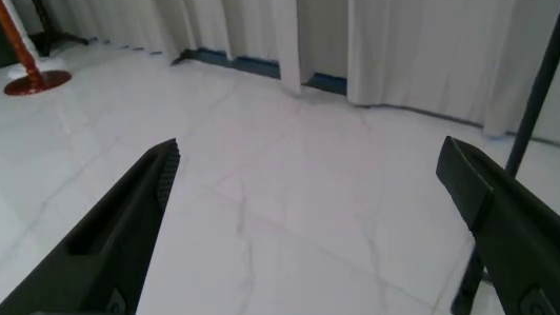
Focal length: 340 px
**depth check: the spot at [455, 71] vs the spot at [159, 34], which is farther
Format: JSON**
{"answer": "spot at [159, 34]"}

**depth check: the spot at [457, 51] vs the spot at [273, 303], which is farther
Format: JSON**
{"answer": "spot at [457, 51]"}

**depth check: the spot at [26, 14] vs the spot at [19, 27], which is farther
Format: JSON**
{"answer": "spot at [26, 14]"}

